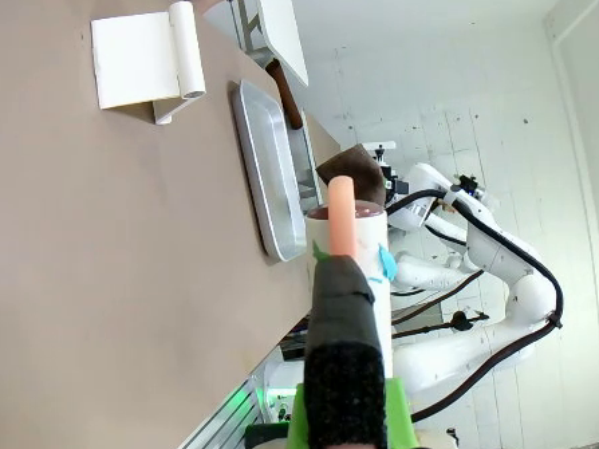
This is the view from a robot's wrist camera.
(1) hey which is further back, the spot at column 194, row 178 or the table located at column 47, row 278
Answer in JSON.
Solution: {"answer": "spot at column 194, row 178"}
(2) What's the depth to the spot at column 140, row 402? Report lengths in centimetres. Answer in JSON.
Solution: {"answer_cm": 41.7}
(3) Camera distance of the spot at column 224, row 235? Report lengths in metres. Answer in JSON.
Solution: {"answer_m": 0.722}
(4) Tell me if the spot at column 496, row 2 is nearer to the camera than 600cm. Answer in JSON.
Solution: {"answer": true}
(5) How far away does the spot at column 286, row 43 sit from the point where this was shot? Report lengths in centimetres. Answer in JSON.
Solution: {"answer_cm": 161.4}
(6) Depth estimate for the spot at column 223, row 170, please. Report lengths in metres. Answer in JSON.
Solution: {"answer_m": 0.770}
